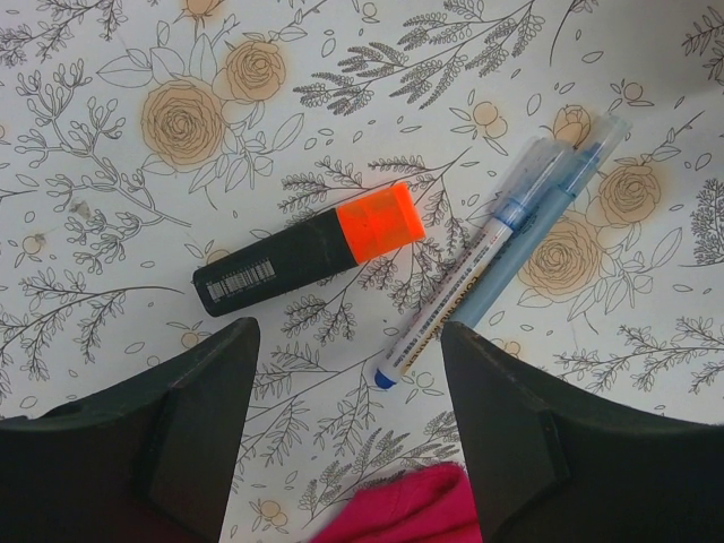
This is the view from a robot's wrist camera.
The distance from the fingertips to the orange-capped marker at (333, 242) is 53 mm.
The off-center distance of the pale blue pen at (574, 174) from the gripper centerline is 95 mm to the right.
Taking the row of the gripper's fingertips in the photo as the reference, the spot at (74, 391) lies below it.
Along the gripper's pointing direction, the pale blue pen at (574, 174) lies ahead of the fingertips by 71 mm.
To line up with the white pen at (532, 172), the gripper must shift right.
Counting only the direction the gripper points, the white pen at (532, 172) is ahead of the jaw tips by 75 mm.
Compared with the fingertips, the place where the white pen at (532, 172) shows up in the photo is higher.
